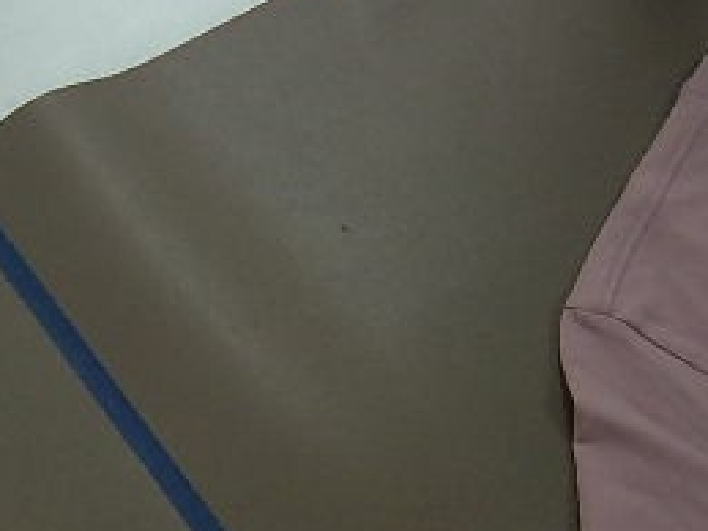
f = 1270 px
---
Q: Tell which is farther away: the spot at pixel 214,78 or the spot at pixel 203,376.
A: the spot at pixel 214,78
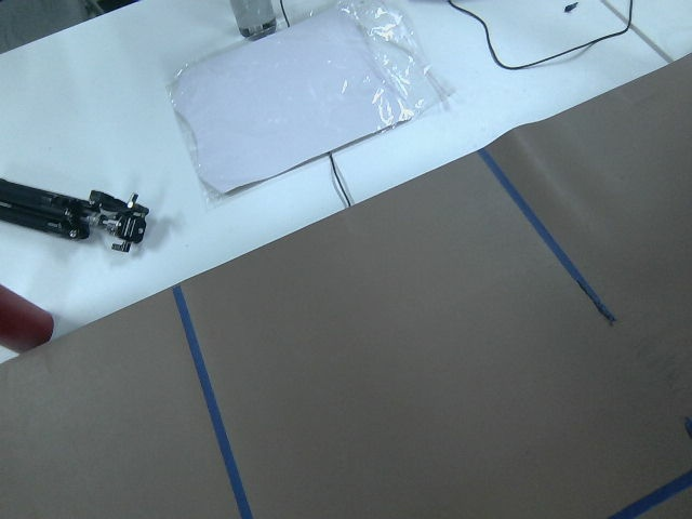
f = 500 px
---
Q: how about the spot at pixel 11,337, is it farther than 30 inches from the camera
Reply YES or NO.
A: NO
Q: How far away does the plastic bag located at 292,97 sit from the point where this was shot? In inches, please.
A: 32.7 inches
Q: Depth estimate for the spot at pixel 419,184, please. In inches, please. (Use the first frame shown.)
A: 21.3 inches
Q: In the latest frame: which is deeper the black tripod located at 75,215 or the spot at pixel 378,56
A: the spot at pixel 378,56
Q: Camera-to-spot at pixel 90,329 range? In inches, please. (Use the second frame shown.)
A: 22.4 inches
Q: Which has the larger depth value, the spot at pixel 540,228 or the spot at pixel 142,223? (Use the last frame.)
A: the spot at pixel 142,223
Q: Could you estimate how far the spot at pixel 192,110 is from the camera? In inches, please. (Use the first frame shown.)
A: 21.5 inches
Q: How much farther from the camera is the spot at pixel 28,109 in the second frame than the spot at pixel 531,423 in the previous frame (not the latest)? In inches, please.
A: 15.4 inches
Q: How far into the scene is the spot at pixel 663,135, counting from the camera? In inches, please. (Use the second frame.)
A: 23.9 inches
